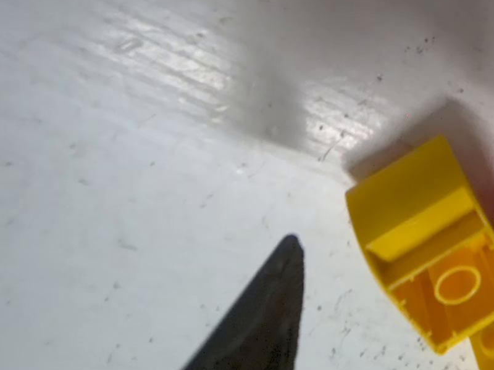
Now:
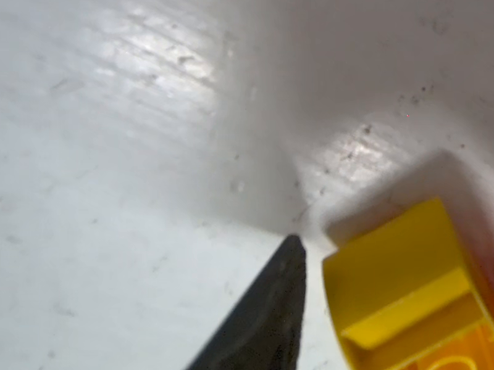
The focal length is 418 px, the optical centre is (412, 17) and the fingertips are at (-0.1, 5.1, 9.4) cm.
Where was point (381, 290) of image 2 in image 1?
[396, 211]
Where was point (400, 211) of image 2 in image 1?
[409, 150]
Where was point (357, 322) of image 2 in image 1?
[378, 237]
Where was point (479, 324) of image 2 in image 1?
[481, 233]
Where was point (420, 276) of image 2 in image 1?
[429, 198]
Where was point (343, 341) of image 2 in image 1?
[367, 254]
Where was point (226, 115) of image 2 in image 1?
[260, 68]
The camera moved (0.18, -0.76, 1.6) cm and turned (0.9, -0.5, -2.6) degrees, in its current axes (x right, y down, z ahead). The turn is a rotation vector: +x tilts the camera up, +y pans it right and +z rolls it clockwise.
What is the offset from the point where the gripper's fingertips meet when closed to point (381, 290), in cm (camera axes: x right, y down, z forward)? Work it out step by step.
In image 1: (396, 211)
Lens distortion: small
Without the rotation = (396, 211) rotated by (-0.9, 0.5, 2.6) degrees = (391, 218)
Shift in y = 218 - 290 = -72 px
Pixels from centre = 218 - 17 = 201 px
Depth = (focal length * move down - pixels from centre * move ahead) / shift = (418 * (-0.76) - 201 * 1.6) / (-72) = (-317.68 - 321.6) / (-72) = -639.28 / (-72) = 8.9 cm
Right of the camera: about -0.7 cm
Down from the camera: about 5.5 cm
From the fingertips = (right, down, depth) - fingertips = (-0.7, 5.5, 8.9) - (-0.1, 5.1, 9.4) = (-0.6, 0.4, -0.5) cm
If I closed now, would that point be between the fingertips? yes
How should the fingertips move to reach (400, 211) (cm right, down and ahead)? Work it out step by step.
In image 1: (409, 150)
Lens distortion: small
Without the rotation = (409, 150) rotated by (-0.9, 0.5, 2.6) degrees = (406, 157)
Shift in y = 157 - 211 = -54 px
Pixels from centre = 157 - 17 = 140 px
Depth = (focal length * move down - pixels from centre * move ahead) / shift = (418 * (-0.76) - 140 * 1.6) / (-54) = (-317.68 - 224) / (-54) = -541.68 / (-54) = 10.0 cm
Right of the camera: about -0.3 cm
Down from the camera: about 4.4 cm
From the fingertips = (right, down, depth) - fingertips = (-0.3, 4.4, 10.0) - (-0.1, 5.1, 9.4) = (-0.2, -0.7, 0.6) cm
If I closed now, would that point be between the fingertips? maybe
